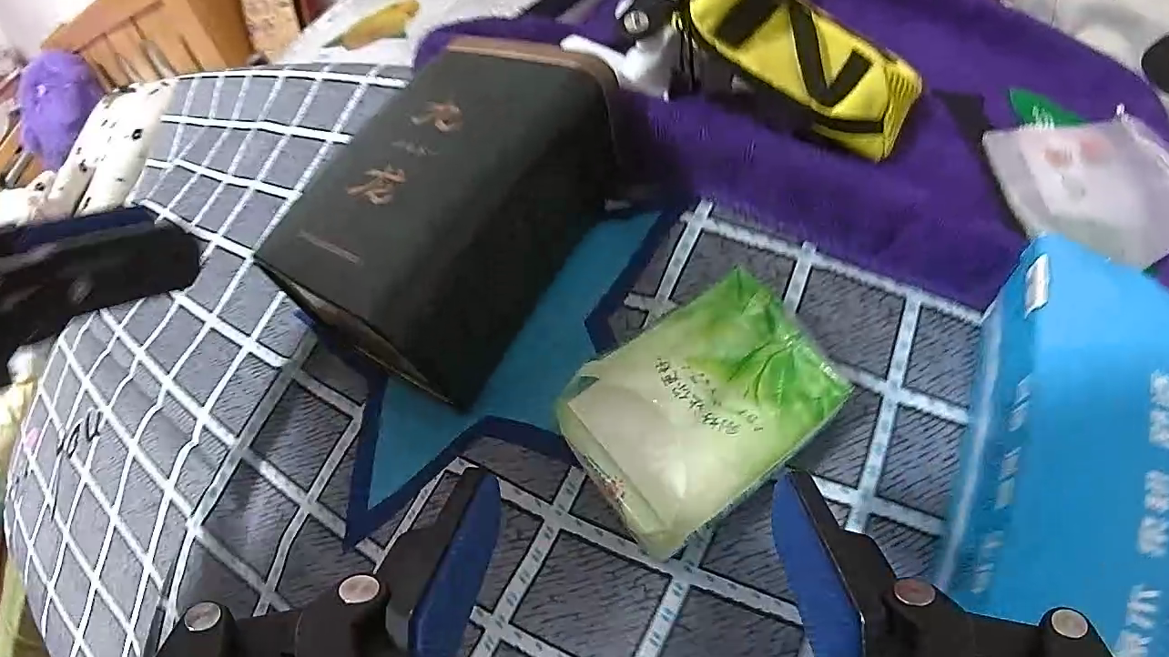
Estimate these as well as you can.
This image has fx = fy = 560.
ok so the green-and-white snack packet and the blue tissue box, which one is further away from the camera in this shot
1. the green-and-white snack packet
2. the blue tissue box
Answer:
1.
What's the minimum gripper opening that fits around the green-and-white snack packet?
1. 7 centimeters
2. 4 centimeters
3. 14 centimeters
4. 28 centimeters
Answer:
1.
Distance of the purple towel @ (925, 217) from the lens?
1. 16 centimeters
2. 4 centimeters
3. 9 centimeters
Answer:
1.
